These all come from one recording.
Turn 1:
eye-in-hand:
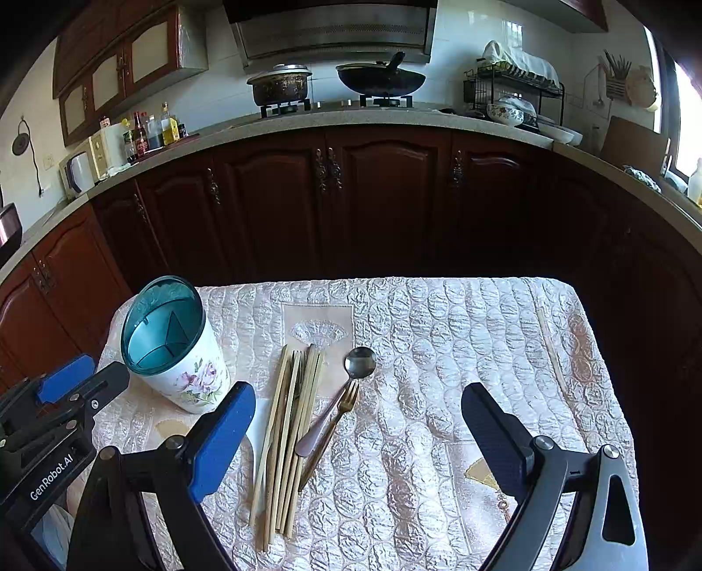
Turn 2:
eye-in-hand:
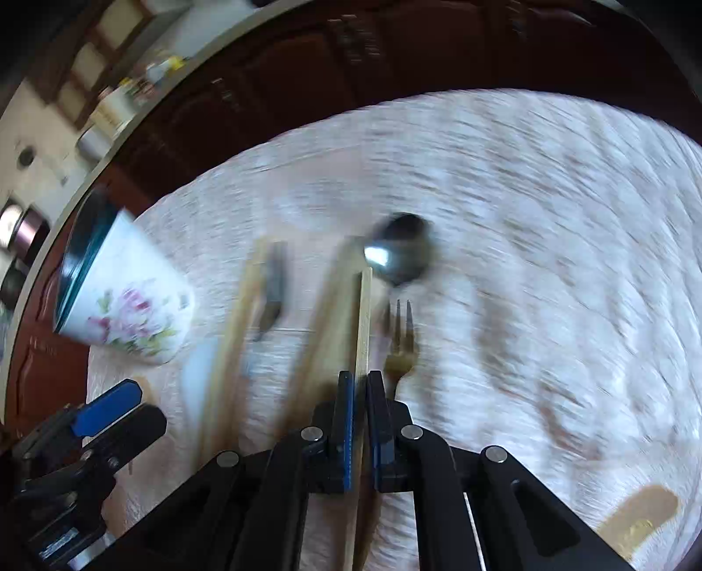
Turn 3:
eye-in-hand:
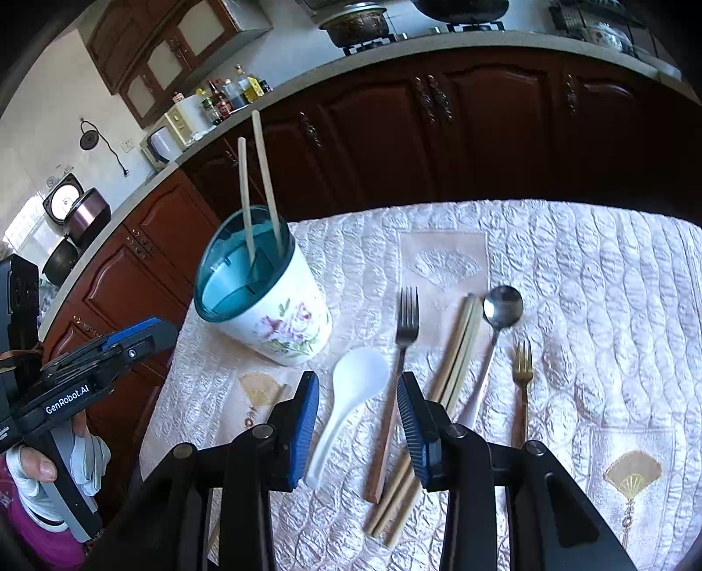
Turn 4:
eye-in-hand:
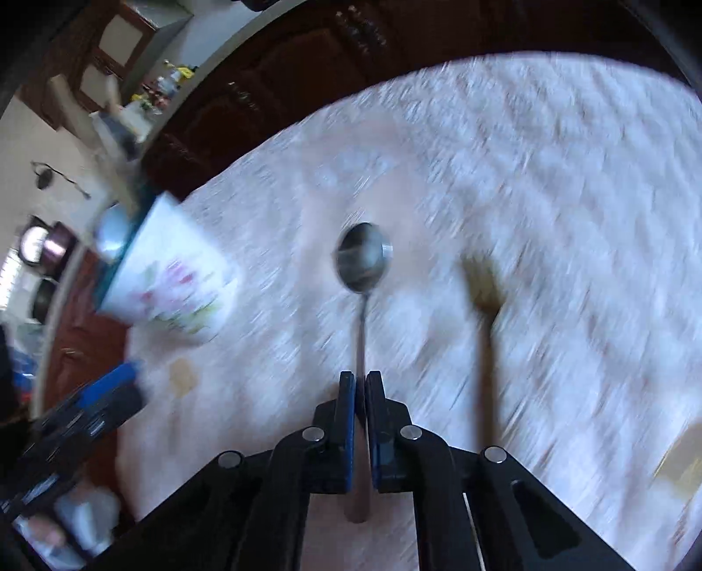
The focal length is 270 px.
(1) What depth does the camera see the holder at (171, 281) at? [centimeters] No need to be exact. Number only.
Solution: 16
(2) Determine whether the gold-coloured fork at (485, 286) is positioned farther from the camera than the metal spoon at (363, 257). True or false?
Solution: false
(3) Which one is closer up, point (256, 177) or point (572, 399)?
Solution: point (572, 399)
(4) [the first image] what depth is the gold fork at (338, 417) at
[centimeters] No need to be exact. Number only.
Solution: 30
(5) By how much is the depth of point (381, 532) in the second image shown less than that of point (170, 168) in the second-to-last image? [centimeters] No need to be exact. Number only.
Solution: 87
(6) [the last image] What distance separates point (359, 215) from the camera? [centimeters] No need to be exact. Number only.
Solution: 19
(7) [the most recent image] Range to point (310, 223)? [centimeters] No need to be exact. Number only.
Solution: 21
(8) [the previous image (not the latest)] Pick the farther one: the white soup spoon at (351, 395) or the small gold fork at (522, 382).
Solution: white soup spoon
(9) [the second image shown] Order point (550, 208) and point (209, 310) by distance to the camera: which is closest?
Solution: point (550, 208)
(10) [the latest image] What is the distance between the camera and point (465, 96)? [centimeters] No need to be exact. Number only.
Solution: 13
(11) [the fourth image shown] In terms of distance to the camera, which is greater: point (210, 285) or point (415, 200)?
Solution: point (210, 285)
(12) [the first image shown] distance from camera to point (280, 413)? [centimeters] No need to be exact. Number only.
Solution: 30
